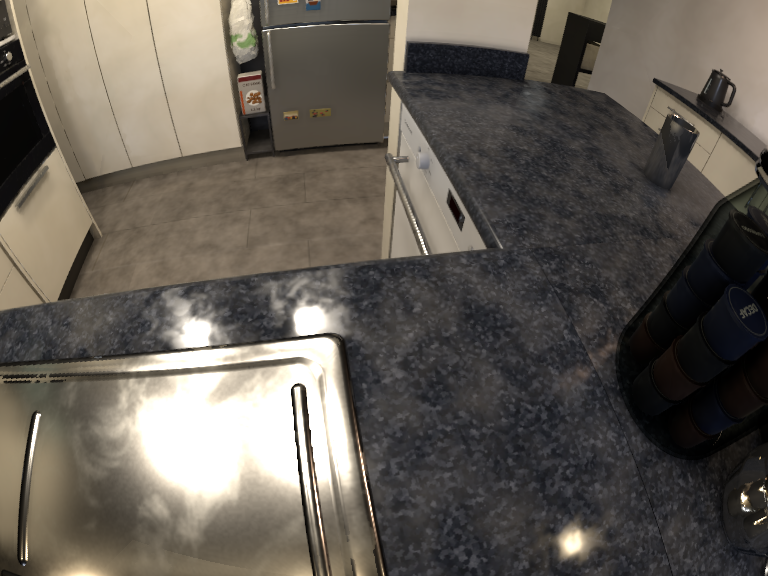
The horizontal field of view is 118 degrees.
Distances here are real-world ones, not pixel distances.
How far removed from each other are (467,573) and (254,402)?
22.0cm

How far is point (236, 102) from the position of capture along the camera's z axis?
1.898 metres

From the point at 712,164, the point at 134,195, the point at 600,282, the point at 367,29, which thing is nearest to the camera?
the point at 600,282

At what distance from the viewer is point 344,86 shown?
1.912m

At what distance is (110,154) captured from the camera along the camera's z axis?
5.978ft

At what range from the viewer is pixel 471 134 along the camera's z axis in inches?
24.67

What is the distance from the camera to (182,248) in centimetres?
165.8

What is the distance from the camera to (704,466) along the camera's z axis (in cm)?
25.1

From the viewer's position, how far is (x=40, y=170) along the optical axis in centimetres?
111.3

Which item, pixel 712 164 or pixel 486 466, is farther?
pixel 712 164

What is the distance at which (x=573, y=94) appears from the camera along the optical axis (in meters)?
0.889

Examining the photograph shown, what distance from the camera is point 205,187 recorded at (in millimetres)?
1990

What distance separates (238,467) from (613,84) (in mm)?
3461

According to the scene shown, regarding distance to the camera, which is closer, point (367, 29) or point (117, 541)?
point (117, 541)

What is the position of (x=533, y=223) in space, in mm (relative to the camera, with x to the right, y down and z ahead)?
(201, -87, 468)

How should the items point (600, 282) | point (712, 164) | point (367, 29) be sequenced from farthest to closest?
point (367, 29), point (712, 164), point (600, 282)

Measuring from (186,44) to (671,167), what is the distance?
7.042 feet

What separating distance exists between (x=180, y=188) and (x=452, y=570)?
2.339 m

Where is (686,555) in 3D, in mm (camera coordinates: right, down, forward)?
(278, 246, 196)

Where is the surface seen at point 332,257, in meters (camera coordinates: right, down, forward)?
(-0.231, -0.137, 1.656)

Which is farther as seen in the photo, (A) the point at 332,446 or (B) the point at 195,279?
(B) the point at 195,279

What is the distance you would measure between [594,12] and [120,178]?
8.094m

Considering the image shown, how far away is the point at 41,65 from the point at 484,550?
2.728 meters
